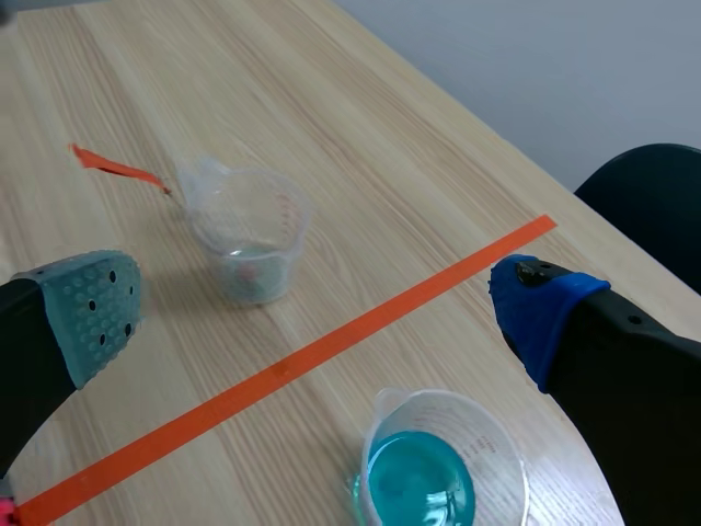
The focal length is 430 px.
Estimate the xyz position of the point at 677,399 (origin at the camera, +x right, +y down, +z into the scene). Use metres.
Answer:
(0.047, 0.020, 0.062)

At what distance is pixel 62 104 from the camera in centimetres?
50.7

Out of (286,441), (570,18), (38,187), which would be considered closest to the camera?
(286,441)

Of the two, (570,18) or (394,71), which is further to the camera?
(570,18)

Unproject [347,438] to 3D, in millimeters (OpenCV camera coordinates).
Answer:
(-7, 134, 322)

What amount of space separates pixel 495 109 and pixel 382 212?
68.9 cm

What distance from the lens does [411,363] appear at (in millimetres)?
366

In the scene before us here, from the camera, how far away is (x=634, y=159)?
51.8 cm

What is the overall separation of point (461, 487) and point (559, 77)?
938 mm

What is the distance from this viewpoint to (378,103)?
59.6cm

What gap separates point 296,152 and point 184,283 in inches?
8.36

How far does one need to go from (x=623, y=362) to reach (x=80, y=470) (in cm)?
33.9

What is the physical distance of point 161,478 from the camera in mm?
289

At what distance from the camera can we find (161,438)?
0.304m

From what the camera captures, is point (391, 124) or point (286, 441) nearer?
point (286, 441)

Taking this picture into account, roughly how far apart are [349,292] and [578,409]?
321 millimetres

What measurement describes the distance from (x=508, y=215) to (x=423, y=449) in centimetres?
29.9

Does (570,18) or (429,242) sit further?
(570,18)

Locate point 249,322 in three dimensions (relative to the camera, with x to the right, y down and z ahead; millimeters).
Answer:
(-93, 53, 369)

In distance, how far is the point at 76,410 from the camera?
30.8 cm

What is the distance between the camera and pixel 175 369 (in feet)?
1.102

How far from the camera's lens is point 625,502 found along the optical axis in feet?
0.242

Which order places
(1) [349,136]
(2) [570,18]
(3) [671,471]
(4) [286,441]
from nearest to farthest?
(3) [671,471], (4) [286,441], (1) [349,136], (2) [570,18]
